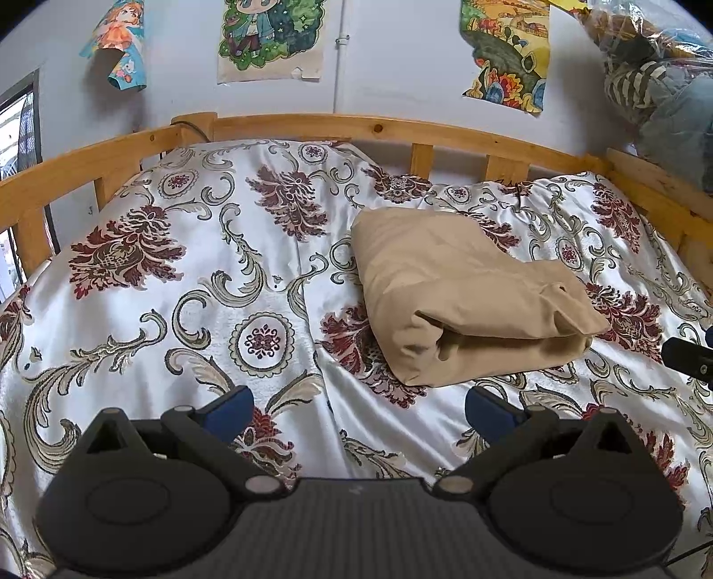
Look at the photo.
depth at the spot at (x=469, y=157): 28.2 inches
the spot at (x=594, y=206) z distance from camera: 22.0 inches
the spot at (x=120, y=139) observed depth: 15.2 inches
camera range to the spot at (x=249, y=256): 15.6 inches
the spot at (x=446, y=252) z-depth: 14.4 inches
